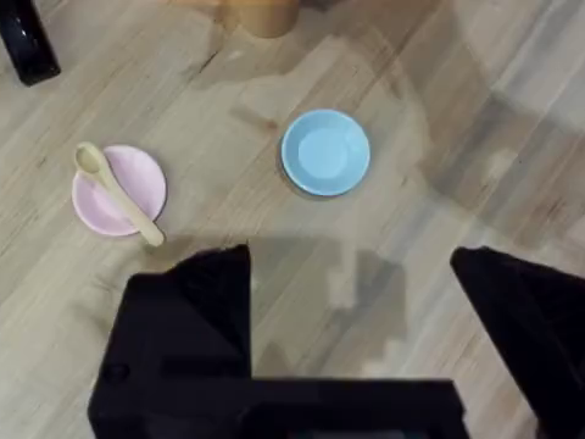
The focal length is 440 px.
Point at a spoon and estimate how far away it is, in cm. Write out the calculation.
Pixel: (93, 166)
Edges: (77, 148), (164, 237)
Apparent span = sqrt((164 - 77)^2 + (237 - 148)^2) = 124 px
Physical span: about 10.8 cm
Depth = focal length * physical span / apparent span = 440 * 10.8 / 124 = 38.3 cm
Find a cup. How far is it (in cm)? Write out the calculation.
Pixel: (277, 23)
Edges: (239, 18), (296, 18)
Apparent span = 296 - 239 = 57 px
Physical span: about 5.2 cm
Depth = focal length * physical span / apparent span = 440 * 5.2 / 57 = 40.1 cm
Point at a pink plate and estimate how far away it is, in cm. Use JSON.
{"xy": [139, 174], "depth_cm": 38.7}
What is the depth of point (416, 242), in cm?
39.9
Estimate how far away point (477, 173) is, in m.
0.411
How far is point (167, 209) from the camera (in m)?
0.392
